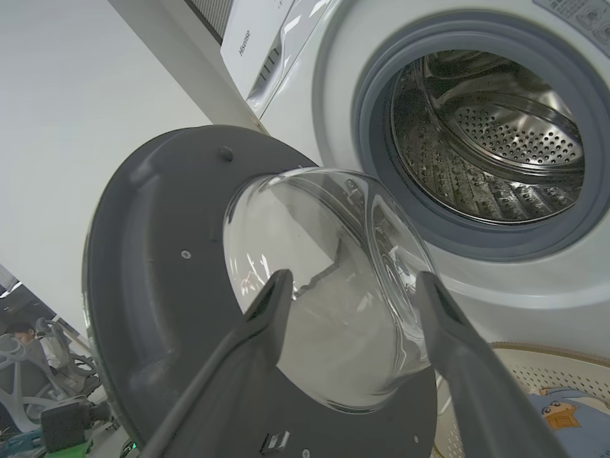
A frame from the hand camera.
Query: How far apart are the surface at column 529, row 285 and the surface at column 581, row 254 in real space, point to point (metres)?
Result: 0.098m
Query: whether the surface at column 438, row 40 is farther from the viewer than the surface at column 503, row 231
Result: no
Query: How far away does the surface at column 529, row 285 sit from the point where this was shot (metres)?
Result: 0.409m
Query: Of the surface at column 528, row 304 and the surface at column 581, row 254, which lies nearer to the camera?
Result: the surface at column 581, row 254
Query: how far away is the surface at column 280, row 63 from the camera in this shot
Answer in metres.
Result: 0.456m
